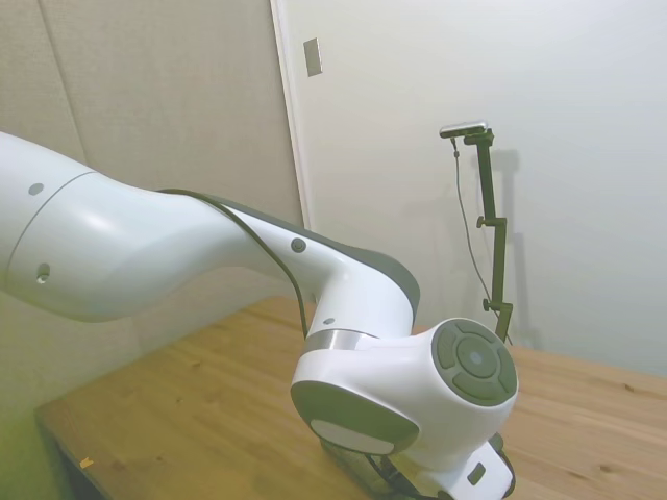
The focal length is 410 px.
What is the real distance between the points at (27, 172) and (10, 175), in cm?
0.9
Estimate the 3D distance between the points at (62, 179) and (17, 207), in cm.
3.3
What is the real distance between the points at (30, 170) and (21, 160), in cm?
1.0
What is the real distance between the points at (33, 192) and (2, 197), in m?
0.017
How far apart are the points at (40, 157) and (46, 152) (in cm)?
1.2
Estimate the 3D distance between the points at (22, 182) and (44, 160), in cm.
2.5
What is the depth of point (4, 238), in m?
0.264
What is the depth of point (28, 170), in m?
0.277
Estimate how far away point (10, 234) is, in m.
0.264
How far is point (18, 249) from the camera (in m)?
0.267
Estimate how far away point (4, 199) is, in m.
0.265
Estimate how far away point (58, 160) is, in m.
0.297
